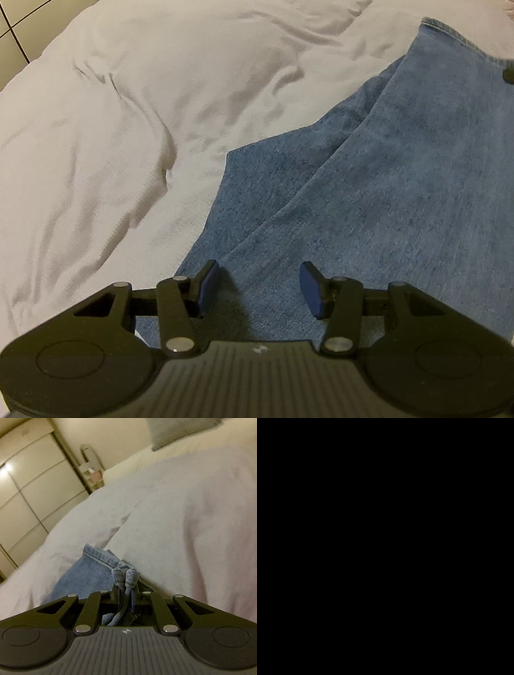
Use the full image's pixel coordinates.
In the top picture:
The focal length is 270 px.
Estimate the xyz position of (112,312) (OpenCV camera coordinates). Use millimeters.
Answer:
(-47, 33, 75)

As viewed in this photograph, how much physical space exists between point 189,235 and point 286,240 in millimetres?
86

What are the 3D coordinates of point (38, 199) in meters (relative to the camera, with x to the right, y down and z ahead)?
(-0.287, -0.012, 0.271)

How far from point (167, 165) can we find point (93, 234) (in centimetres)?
10.6

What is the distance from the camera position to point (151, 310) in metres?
0.093

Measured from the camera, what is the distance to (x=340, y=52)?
30.9 cm

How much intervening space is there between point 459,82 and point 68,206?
0.449 meters

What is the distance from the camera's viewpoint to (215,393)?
0.047 m

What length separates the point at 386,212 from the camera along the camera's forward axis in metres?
0.175

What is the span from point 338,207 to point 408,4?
1.510 feet

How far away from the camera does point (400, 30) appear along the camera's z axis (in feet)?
1.020

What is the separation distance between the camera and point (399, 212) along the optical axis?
0.174 metres

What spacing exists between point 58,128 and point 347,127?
1.356 feet

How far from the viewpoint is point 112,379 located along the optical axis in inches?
1.80

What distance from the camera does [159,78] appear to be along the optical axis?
0.309 metres

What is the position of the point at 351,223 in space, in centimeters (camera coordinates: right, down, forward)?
(6.3, 1.0, 17.3)

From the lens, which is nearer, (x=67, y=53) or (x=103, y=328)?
(x=103, y=328)

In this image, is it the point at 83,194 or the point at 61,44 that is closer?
the point at 83,194

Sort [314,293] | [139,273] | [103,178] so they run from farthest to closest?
1. [103,178]
2. [139,273]
3. [314,293]

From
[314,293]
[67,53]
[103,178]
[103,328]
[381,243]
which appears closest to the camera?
[103,328]

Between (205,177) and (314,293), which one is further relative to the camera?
(205,177)

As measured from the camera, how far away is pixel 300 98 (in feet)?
0.913

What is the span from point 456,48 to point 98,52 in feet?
1.893
